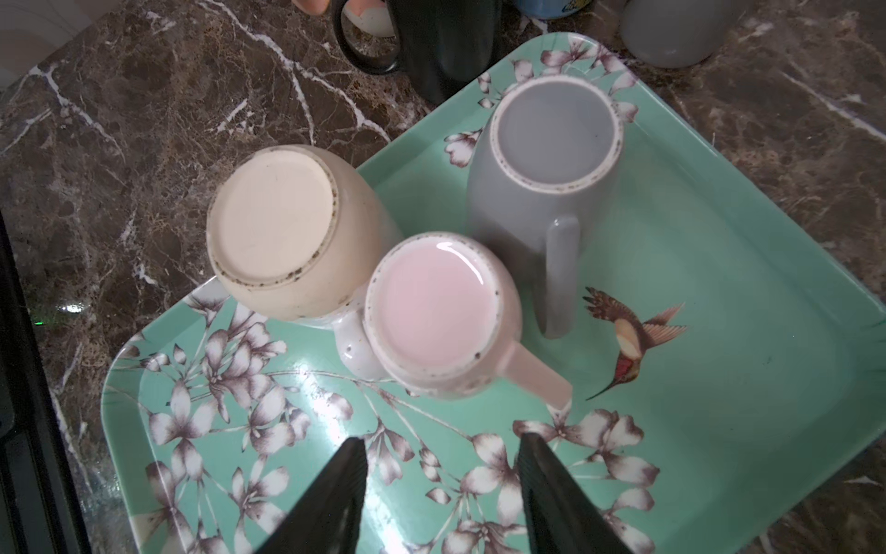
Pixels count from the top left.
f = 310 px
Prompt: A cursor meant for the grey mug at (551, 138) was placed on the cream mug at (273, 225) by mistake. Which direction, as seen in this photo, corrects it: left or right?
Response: right

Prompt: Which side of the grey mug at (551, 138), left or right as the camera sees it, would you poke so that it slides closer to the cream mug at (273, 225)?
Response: right

